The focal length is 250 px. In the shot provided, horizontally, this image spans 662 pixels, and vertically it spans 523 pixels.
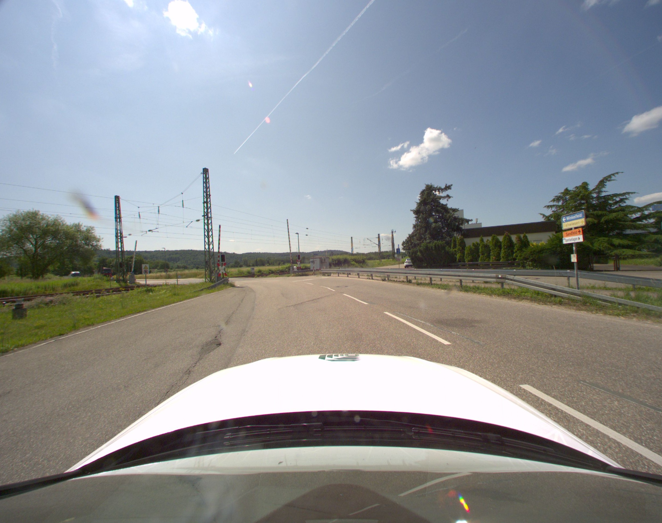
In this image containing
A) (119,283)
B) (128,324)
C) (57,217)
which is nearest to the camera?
(128,324)

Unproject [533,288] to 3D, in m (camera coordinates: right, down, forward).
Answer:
(6.96, 1.00, 8.72)

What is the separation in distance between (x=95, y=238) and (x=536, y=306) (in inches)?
2575

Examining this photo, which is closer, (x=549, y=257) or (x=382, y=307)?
(x=382, y=307)

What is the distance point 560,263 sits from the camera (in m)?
17.3

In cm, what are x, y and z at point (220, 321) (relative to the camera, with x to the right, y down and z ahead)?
(-317, 167, 681)

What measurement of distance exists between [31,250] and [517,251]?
6858 cm

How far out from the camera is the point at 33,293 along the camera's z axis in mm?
24456

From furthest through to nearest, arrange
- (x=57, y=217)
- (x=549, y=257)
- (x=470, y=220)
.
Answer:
(x=57, y=217)
(x=470, y=220)
(x=549, y=257)

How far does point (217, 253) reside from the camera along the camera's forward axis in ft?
75.0

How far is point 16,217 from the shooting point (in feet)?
129

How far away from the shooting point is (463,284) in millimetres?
11927

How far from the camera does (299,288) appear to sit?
15256 mm

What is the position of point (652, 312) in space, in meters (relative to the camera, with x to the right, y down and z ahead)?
(7.31, 1.19, 5.72)

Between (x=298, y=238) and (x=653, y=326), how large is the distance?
101 ft

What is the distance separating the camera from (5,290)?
22.9 meters

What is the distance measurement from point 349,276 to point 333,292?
10590 mm

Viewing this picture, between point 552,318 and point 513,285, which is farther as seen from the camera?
point 513,285

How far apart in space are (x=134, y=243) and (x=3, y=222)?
1012 inches

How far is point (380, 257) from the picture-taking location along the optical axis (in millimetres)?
71844

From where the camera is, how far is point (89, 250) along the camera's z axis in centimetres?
4465

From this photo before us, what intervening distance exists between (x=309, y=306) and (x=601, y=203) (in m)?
46.1

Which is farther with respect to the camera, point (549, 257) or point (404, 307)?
point (549, 257)
